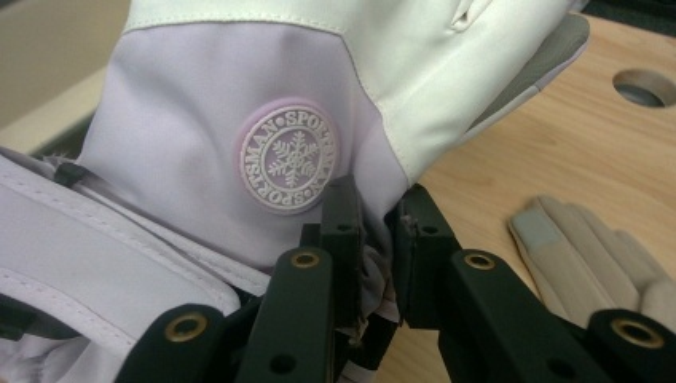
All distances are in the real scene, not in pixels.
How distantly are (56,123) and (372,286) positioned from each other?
1.116ft

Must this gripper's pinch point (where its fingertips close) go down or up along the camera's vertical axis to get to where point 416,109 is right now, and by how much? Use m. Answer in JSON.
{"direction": "up", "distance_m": 0.028}

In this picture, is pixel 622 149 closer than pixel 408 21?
No

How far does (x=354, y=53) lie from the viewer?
91 mm

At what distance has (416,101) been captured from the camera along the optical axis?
9.3 centimetres

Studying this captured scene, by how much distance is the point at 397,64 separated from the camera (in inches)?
3.72

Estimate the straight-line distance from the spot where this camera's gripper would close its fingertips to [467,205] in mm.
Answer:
154

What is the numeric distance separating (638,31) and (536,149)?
0.198 meters

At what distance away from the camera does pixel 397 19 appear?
0.303ft

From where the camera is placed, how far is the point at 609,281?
19.2 cm

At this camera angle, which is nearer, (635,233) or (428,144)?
(428,144)

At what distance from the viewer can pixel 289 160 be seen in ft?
0.310

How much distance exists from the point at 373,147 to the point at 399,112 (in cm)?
1.2

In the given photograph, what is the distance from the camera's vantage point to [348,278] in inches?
3.04

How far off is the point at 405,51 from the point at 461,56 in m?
0.015

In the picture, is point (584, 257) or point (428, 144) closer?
point (428, 144)

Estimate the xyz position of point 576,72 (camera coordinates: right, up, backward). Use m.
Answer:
(0.214, 0.106, -0.308)

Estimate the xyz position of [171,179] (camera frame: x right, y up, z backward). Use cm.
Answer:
(-4.3, 0.3, -9.0)

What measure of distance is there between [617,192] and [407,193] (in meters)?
0.229

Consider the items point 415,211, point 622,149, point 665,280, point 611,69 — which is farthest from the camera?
point 611,69

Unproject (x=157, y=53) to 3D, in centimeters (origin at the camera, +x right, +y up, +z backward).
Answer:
(-4.4, 3.3, -8.3)

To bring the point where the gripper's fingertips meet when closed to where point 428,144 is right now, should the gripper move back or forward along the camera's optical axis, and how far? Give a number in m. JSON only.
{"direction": "back", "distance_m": 0.021}

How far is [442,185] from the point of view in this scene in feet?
0.829

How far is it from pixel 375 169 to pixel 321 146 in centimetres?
1.6

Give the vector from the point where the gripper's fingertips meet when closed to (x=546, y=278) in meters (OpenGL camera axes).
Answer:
(0.114, -0.045, -0.090)

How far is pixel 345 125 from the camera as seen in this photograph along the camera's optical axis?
96 millimetres

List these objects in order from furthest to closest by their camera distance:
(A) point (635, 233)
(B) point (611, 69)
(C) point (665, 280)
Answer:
(B) point (611, 69) → (A) point (635, 233) → (C) point (665, 280)
